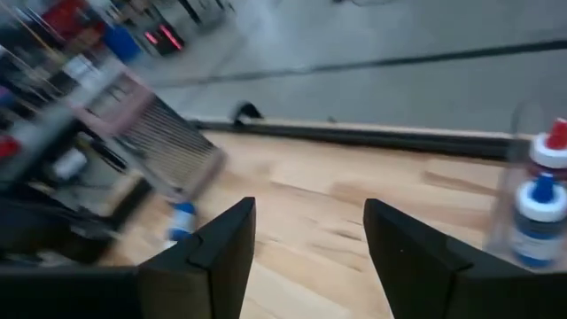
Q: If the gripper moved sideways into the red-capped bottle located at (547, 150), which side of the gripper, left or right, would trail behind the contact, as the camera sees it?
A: Left
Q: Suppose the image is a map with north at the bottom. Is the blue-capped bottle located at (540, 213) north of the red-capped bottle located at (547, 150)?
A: Yes
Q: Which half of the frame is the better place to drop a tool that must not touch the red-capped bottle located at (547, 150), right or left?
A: Left
